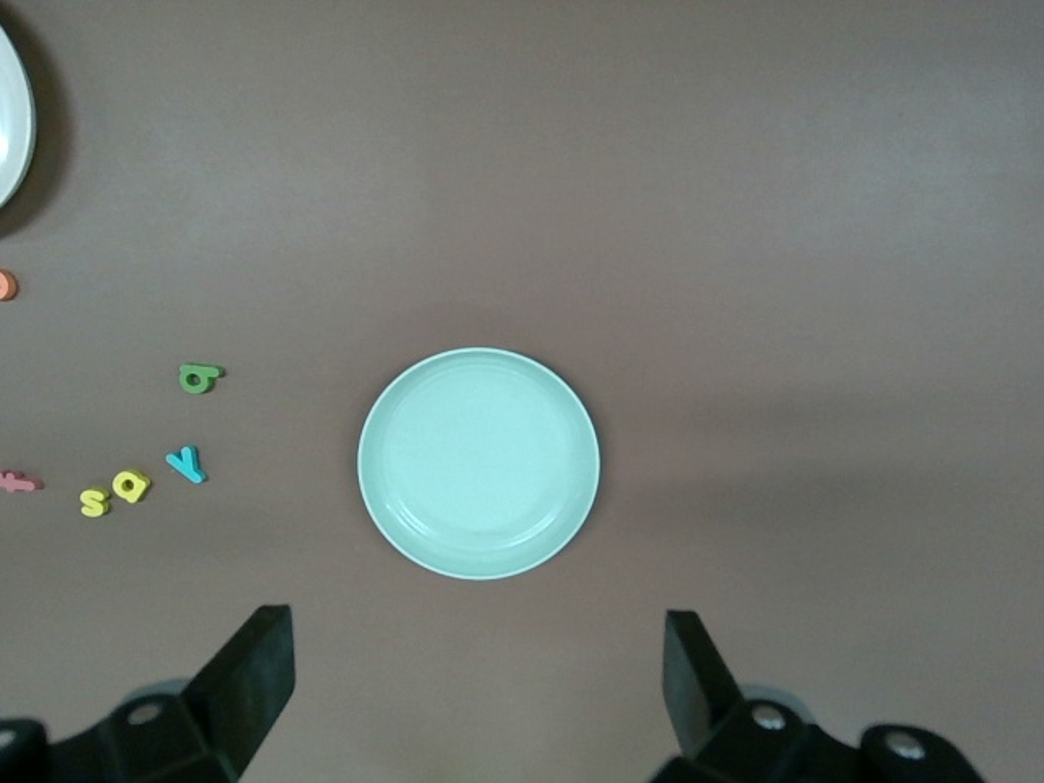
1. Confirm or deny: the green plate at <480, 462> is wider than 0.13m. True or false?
true
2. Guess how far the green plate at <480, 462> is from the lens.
539mm
